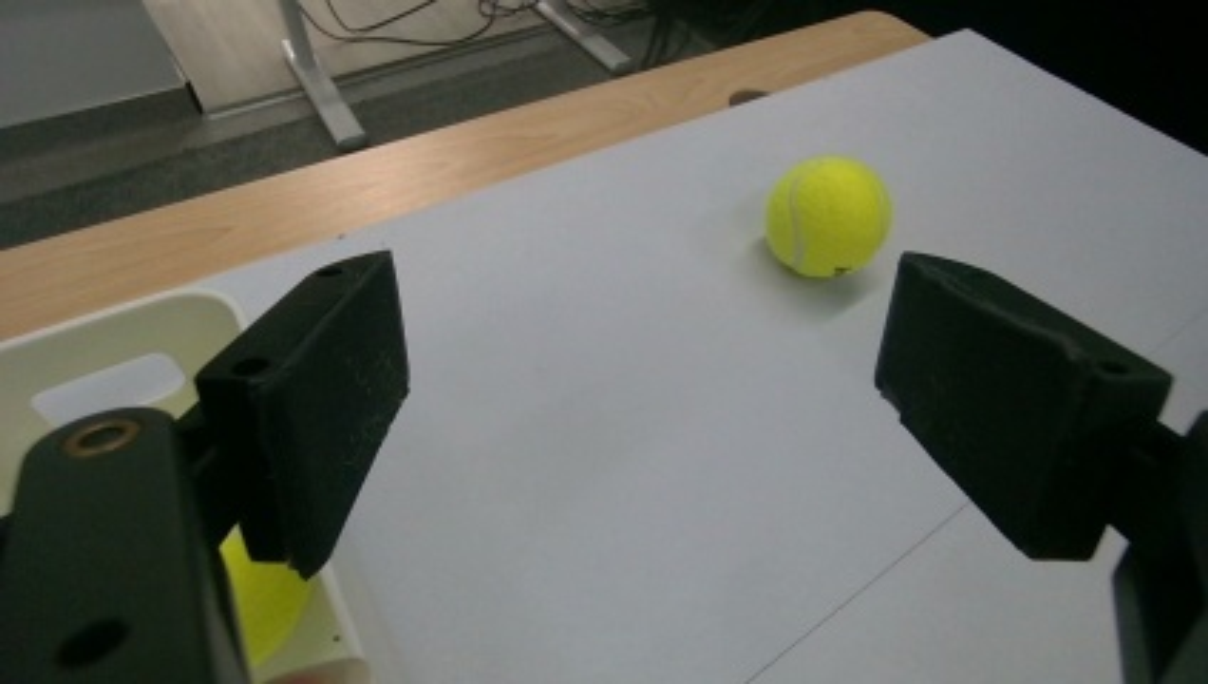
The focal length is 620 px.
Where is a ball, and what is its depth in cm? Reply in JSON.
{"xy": [830, 215], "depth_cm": 31.7}
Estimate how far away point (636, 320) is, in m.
0.33
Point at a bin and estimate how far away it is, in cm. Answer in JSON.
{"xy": [84, 354], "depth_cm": 20.0}
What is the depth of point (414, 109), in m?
1.66
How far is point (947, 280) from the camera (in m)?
0.09
